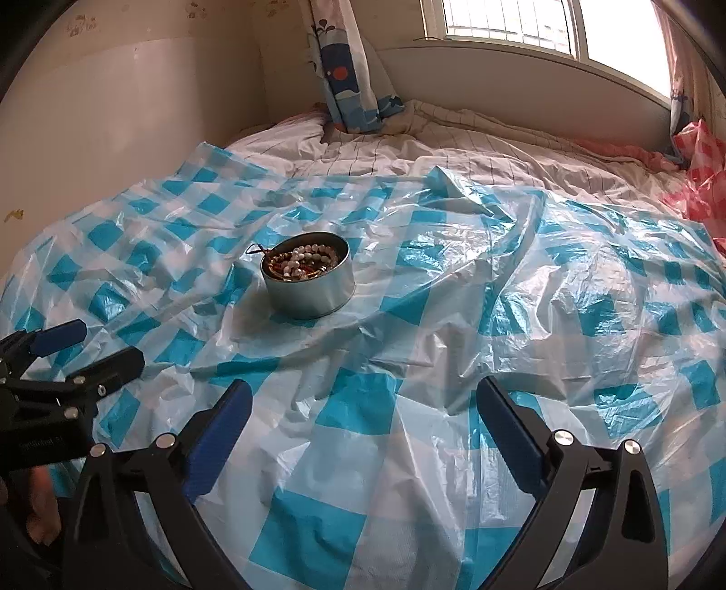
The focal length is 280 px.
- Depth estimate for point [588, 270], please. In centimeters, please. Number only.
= 24.7
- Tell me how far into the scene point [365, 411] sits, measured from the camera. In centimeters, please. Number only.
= 18.8
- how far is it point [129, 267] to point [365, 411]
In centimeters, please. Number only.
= 40.8
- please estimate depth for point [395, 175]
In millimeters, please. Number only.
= 608
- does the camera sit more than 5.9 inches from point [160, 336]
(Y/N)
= Y
